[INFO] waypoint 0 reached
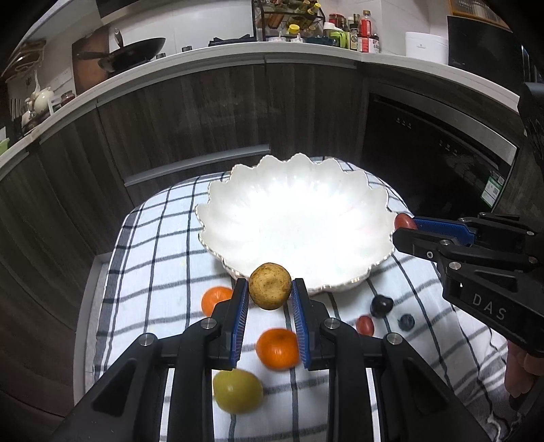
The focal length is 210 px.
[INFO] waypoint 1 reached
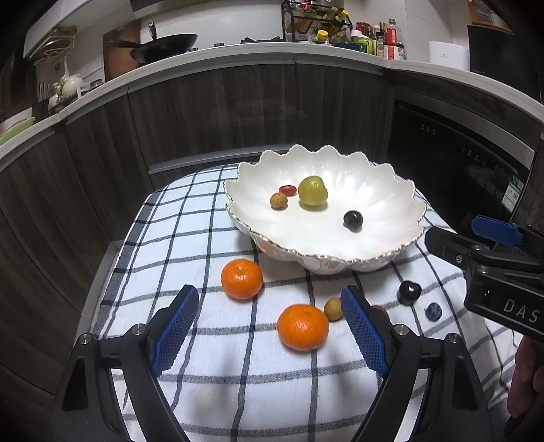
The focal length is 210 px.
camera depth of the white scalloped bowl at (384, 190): 312 millimetres
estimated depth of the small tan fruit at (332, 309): 185 millimetres
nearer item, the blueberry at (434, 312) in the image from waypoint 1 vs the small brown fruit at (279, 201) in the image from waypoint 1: the blueberry
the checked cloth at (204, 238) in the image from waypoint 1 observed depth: 293 millimetres
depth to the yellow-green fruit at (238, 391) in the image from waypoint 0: 135 millimetres
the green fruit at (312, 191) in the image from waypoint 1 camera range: 302 millimetres
